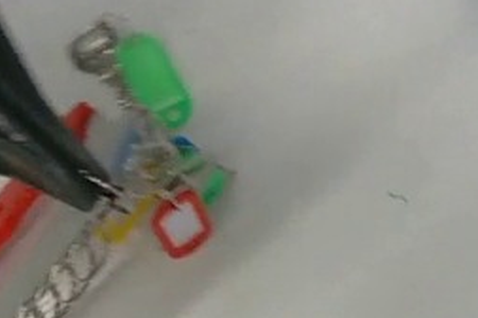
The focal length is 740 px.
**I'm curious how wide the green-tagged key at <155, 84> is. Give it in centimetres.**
2.1 centimetres wide.

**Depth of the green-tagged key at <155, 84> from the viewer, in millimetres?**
It's roughly 333 millimetres from the lens.

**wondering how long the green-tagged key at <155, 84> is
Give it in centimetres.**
I'd guess 4.7 centimetres.

